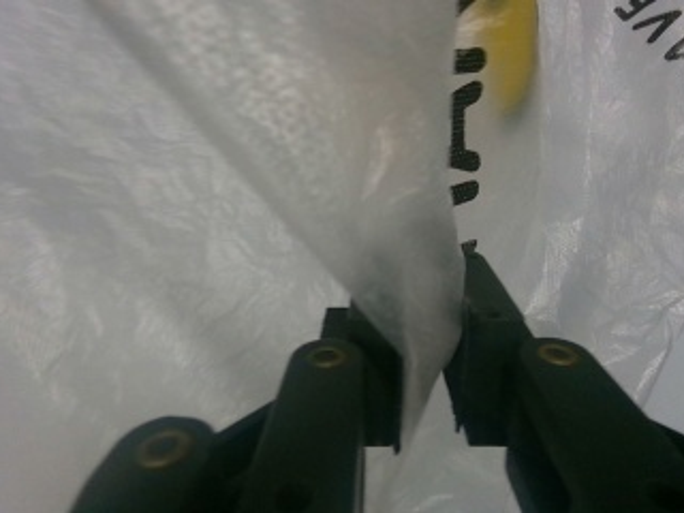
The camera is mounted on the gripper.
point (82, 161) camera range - 0.217 m
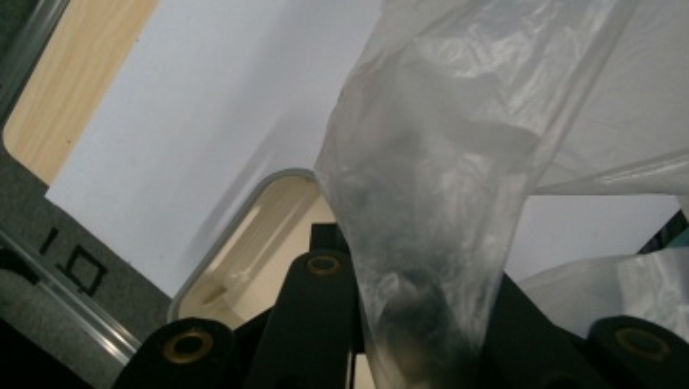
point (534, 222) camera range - 0.376 m
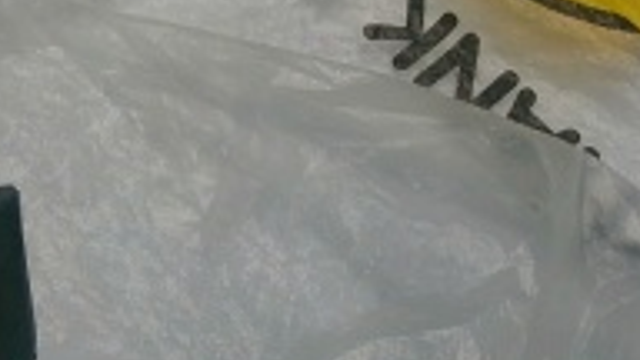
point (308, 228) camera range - 0.222 m
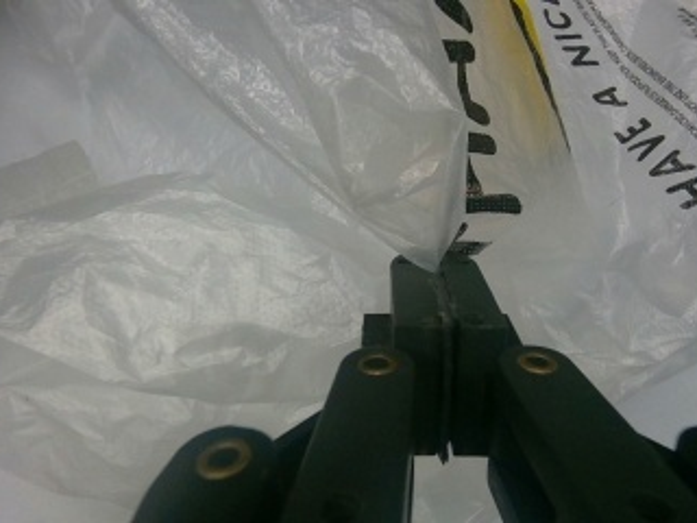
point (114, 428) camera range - 0.219 m
